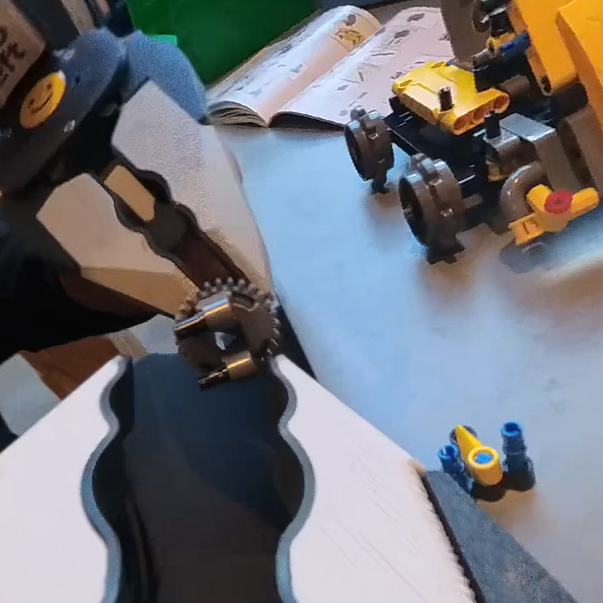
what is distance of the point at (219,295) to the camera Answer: 14.6 centimeters
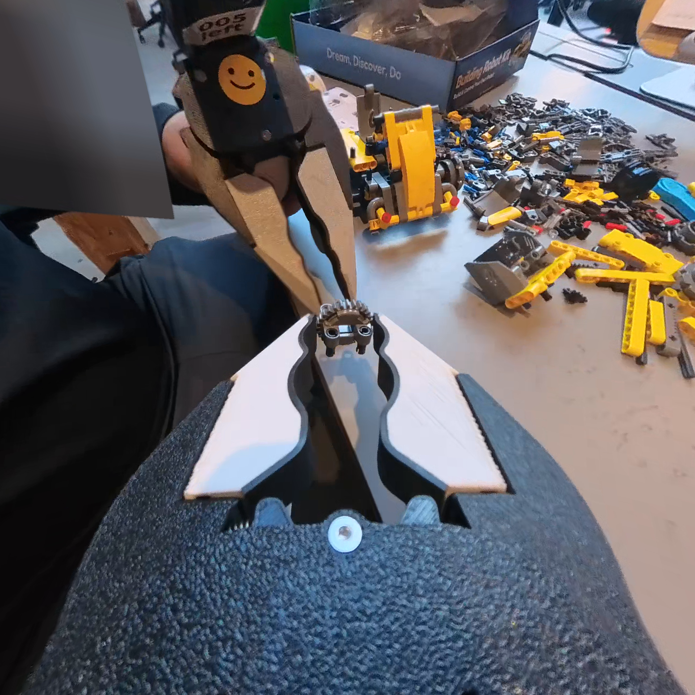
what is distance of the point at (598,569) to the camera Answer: 5.1 centimeters
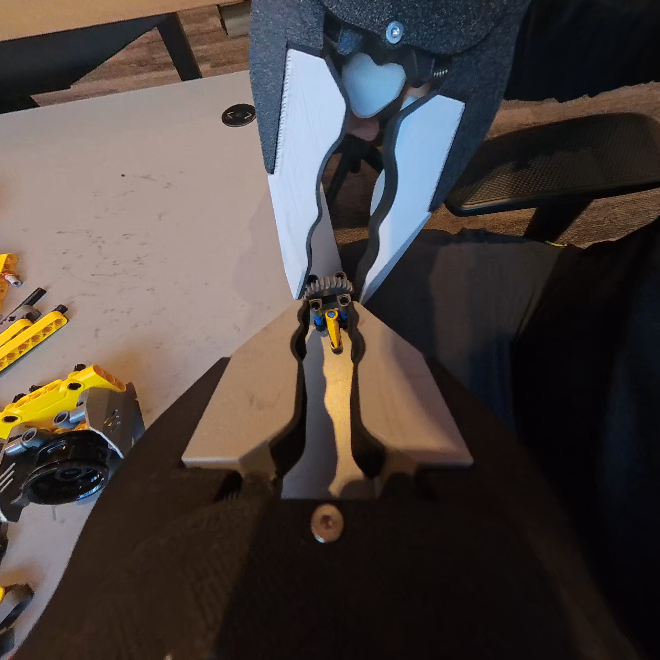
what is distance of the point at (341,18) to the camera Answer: 9.2 centimeters
